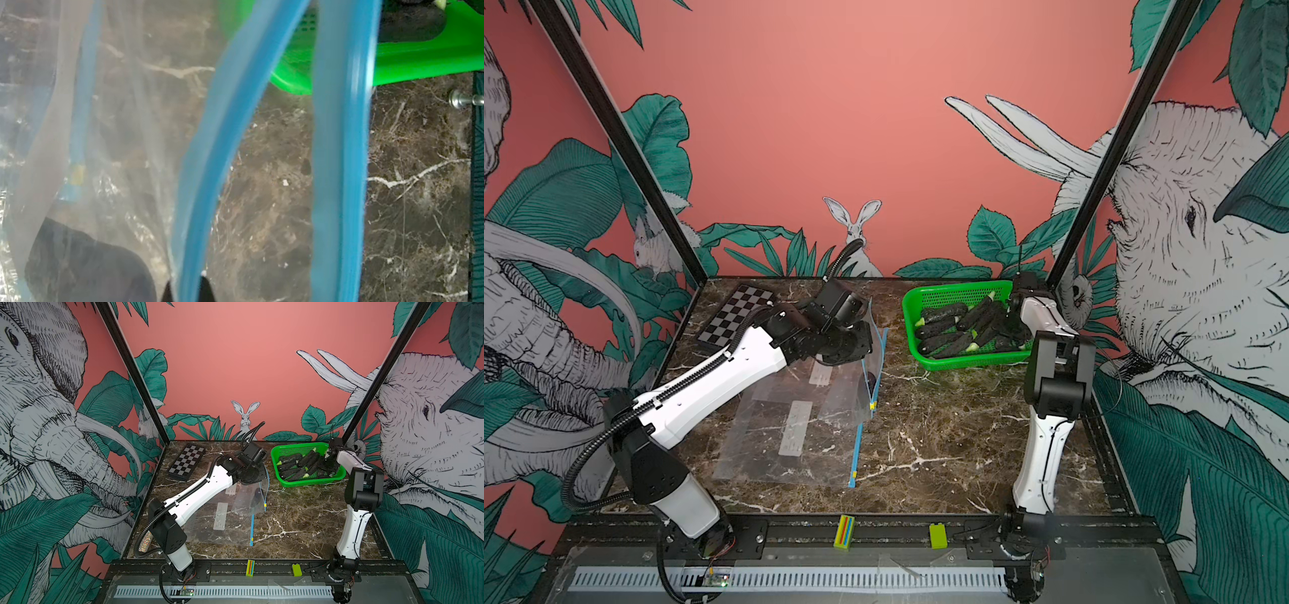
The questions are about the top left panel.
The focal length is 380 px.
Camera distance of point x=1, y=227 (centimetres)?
It's 26.9 cm away.
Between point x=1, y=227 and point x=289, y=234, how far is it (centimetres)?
Around 26.8 cm.
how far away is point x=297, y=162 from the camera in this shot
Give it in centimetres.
It's roughly 41.5 cm from the lens.
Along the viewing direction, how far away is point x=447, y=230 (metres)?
About 0.571 m from the camera.
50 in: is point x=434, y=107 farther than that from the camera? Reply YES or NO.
NO
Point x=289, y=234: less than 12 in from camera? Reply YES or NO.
NO
